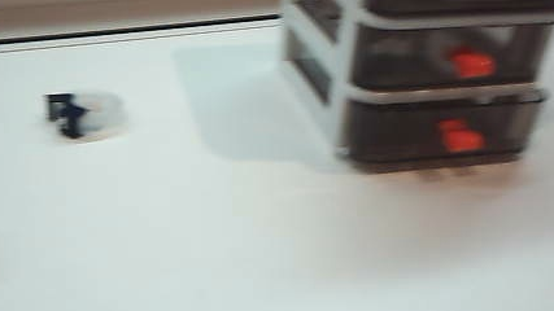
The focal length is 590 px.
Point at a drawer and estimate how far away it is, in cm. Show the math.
Location: (457, 128)
Opposite edges: (346, 133), (534, 122)
Size in pixels = √((534 − 346)² + (133 − 122)²) = 188 px
Real size ≈ 12.3 cm
Depth = focal length × real size ÷ size in pixels = 590 × 12.3 ÷ 188 = 38.6 cm
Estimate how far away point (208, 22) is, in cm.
60.1
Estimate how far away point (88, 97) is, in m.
0.45
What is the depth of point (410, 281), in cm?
30.5
